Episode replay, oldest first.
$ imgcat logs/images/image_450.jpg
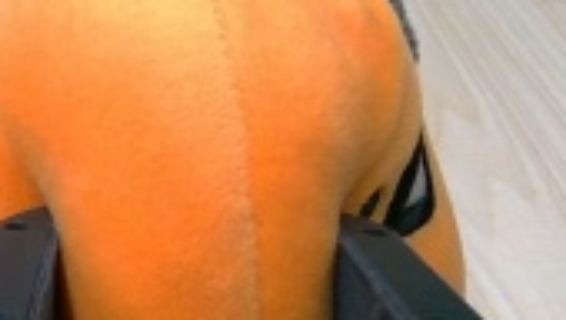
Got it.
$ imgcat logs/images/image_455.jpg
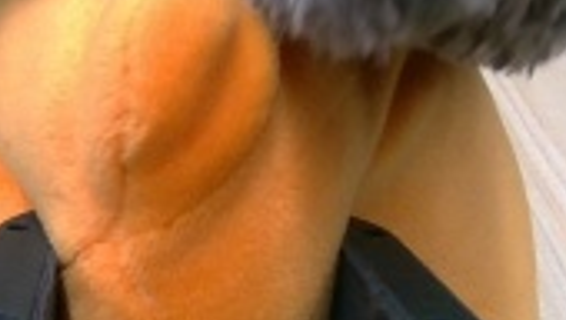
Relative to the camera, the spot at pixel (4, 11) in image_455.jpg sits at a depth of 8.1 centimetres.
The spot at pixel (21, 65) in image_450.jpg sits 8.7 centimetres from the camera.
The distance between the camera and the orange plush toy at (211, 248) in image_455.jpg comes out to 8.3 centimetres.
